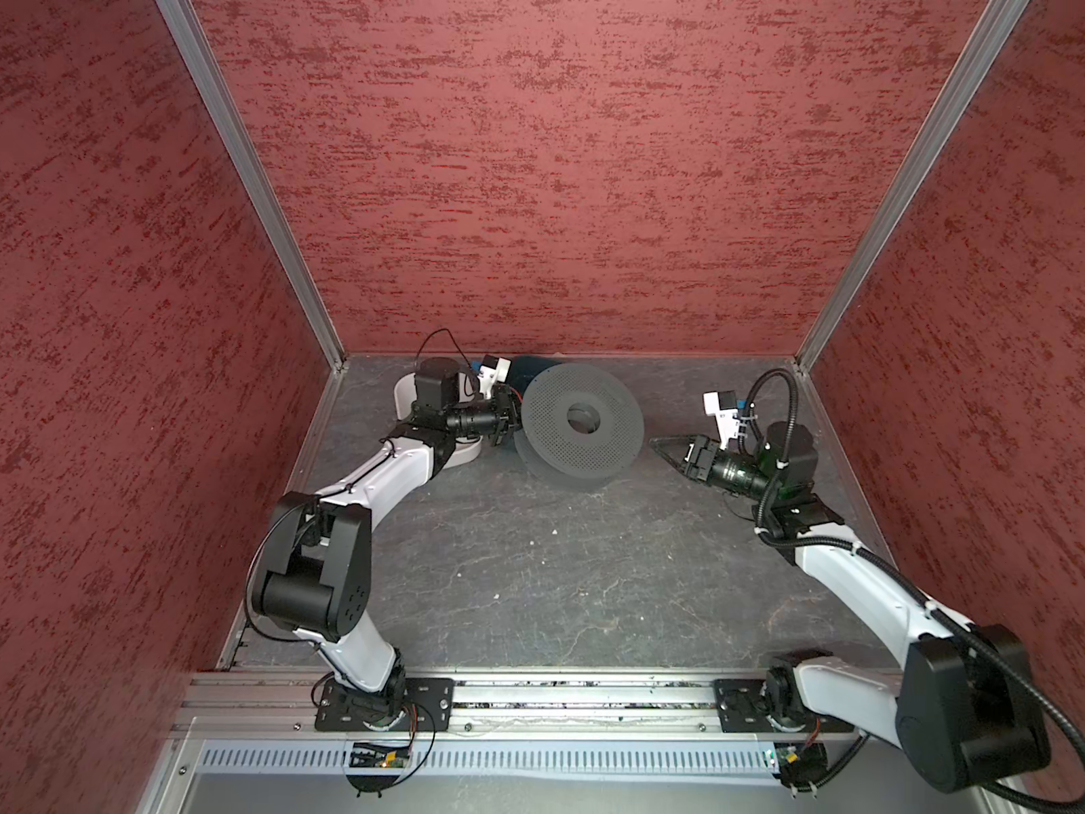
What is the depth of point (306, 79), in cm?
79.5
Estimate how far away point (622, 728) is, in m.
0.75
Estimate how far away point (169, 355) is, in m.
0.73
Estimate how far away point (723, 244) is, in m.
1.02
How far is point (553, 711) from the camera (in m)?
0.76
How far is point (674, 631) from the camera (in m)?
0.83
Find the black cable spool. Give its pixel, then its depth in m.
(580, 433), 0.744 m
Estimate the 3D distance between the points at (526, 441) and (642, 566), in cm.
36.9
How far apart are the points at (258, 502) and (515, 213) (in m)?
0.76
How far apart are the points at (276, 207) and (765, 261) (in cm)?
100.7
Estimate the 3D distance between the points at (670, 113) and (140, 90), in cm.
77.8
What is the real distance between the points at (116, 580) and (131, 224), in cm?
47.2
